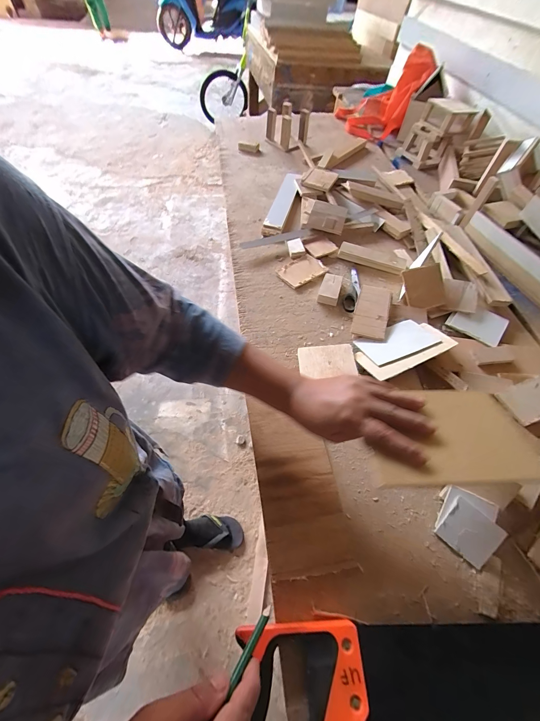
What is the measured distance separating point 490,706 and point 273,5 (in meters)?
2.484

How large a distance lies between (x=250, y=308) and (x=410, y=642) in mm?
497

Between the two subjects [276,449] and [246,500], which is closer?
[276,449]

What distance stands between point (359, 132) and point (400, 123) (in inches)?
5.13

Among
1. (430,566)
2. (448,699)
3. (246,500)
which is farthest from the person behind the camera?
(246,500)

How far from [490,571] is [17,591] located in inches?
17.76

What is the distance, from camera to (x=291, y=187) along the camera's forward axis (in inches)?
30.25

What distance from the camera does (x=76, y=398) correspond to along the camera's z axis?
0.736 ft

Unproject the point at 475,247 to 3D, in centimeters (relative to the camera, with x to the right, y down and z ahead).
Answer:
(45.8, -25.2, 63.6)

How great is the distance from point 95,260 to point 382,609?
45.0cm

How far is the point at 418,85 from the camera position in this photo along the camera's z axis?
2.773ft

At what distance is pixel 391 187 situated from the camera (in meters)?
0.773

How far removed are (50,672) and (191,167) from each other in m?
2.890

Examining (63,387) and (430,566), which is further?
(430,566)

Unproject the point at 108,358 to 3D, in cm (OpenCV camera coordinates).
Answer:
(-15.5, -0.2, 27.5)

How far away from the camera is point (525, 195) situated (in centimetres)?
58.3

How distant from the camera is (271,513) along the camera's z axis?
1.177 ft

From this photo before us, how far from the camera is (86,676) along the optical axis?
23.3cm

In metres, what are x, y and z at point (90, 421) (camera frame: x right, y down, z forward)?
(-0.145, 0.049, 0.230)

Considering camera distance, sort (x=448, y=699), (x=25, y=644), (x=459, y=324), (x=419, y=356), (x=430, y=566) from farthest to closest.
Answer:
(x=459, y=324)
(x=419, y=356)
(x=430, y=566)
(x=448, y=699)
(x=25, y=644)

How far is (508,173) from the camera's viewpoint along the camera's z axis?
619mm

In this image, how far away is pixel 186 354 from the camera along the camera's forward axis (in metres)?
0.351
